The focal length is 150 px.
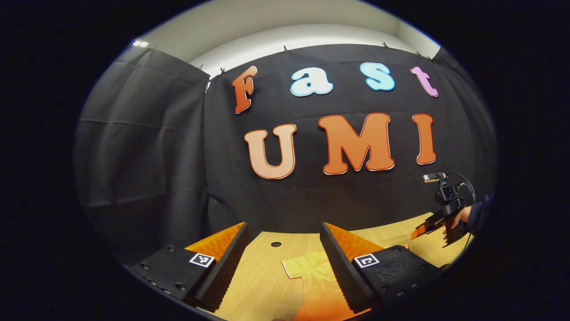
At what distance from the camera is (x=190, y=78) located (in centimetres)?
86.2

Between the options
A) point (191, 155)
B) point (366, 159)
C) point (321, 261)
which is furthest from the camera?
point (191, 155)

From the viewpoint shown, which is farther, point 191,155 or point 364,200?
point 191,155

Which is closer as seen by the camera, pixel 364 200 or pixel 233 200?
pixel 364 200

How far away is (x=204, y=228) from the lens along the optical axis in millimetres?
739

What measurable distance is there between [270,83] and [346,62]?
0.527 m

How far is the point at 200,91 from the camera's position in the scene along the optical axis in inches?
39.10

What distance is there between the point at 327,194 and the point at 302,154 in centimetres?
26.0

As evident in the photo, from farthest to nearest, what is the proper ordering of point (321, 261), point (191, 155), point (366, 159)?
point (191, 155)
point (366, 159)
point (321, 261)

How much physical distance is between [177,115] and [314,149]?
959 millimetres

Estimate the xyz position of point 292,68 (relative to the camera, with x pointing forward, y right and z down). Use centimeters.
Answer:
(74.4, 5.4, -70.5)

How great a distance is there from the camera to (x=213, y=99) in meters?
0.992

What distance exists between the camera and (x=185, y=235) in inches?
23.31

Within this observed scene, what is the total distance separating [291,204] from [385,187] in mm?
499

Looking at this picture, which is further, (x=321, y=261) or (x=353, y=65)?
(x=353, y=65)

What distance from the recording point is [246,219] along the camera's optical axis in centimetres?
81.3

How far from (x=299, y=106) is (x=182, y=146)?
31.00 inches

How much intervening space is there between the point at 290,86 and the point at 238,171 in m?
0.670

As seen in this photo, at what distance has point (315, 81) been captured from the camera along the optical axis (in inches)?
27.32

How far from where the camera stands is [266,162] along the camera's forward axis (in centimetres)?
75.7

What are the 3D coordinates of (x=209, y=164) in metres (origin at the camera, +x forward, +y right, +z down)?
(0.911, -0.535, 0.007)

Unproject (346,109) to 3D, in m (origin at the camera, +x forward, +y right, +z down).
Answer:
(0.630, 0.317, -0.315)

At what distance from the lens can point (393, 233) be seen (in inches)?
16.08
